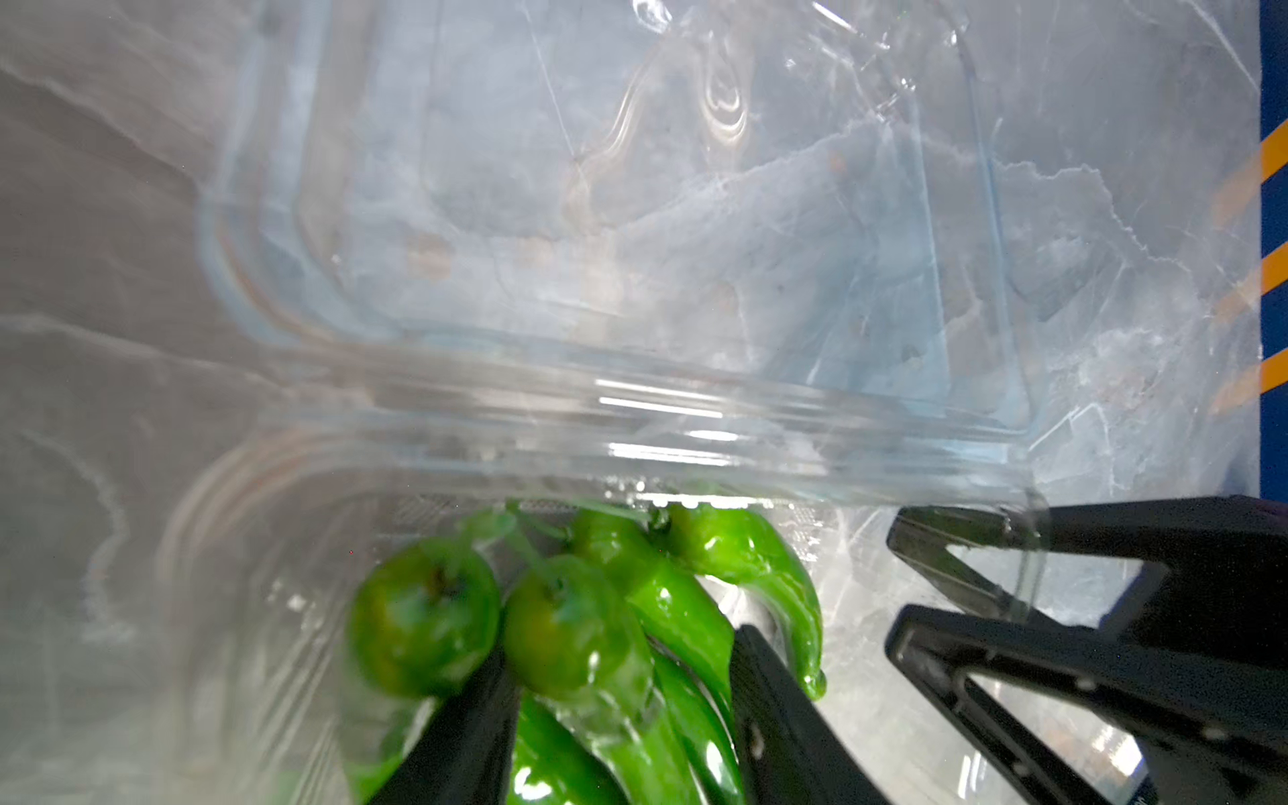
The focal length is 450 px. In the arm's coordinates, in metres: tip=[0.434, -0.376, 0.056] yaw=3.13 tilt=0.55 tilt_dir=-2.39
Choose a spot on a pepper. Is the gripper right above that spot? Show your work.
Pepper: at (574, 641)
Spot straight below the gripper: (631, 651)
Error right in the picture ≈ -0.014 m
Error up in the picture ≈ 0.009 m
Picture right, in the arm's axes = (cos(yaw), sin(yaw)) = (cos(3.13), sin(3.13)) = (-1.000, 0.012)
Picture up, in the arm's axes = (-sin(yaw), cos(yaw)) = (-0.012, -1.000)
Move = error right × picture right + error up × picture up = -0.014 × (-1.000, 0.012) + 0.009 × (-0.012, -1.000) = (0.014, -0.009) m
New position = tip + move = (0.434, -0.376) + (0.014, -0.009) = (0.448, -0.385) m
Distance to move = √(0.014² + (-0.009)²) = 0.017 m
Lined up (within 0.02 m)? 0.017 < 0.02, so yes
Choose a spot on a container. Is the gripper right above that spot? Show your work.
Container: at (601, 249)
Spot straight below the gripper: (631, 651)
Error right in the picture ≈ 0.006 m, ignoring height (the point only appears left of the landing spot because of the viewpoint)
Error up in the picture ≈ 0.084 m
Picture right, in the arm's axes = (cos(yaw), sin(yaw)) = (cos(3.13), sin(3.13)) = (-1.000, 0.012)
Picture up, in the arm's axes = (-sin(yaw), cos(yaw)) = (-0.012, -1.000)
Move = error right × picture right + error up × picture up = 0.006 × (-1.000, 0.012) + 0.084 × (-0.012, -1.000) = (-0.007, -0.084) m
New position = tip + move = (0.434, -0.376) + (-0.007, -0.084) = (0.427, -0.460) m
Distance to move = √((-0.007)² + (-0.084)²) = 0.084 m
Lined up (within 0.02 m)? 0.084 ≥ 0.02, so no
